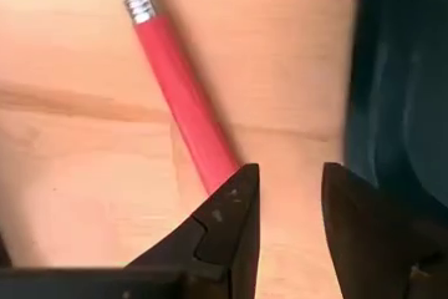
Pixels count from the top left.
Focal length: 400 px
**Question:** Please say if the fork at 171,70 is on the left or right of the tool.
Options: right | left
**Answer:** left

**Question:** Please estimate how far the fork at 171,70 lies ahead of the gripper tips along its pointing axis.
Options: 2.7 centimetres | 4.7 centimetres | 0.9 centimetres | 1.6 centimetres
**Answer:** 4.7 centimetres

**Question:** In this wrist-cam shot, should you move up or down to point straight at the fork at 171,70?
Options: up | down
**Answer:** up

